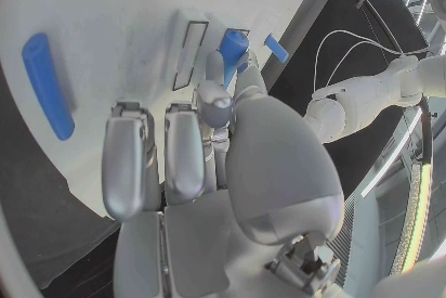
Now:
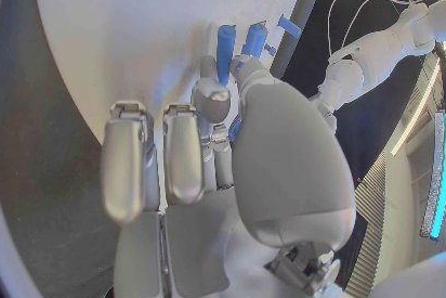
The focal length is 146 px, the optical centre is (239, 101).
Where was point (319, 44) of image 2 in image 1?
[304, 77]
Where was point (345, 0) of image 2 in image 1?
[337, 38]
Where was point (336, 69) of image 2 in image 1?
[318, 107]
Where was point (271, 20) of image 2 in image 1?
[256, 34]
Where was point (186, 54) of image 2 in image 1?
[143, 42]
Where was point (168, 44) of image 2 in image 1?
[119, 22]
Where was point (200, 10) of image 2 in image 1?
out of view
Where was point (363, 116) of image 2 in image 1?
[338, 156]
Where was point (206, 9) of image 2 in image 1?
out of view
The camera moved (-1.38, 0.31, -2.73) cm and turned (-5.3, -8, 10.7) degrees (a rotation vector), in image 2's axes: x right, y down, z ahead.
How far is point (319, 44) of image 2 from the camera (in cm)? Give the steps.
Match in image 1: (304, 77)
Lens distortion: too large to triangulate
Estimated depth ≈ 71.0 cm
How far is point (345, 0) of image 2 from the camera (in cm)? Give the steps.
Match in image 1: (337, 38)
Lens distortion: too large to triangulate
Estimated depth ≈ 55.4 cm
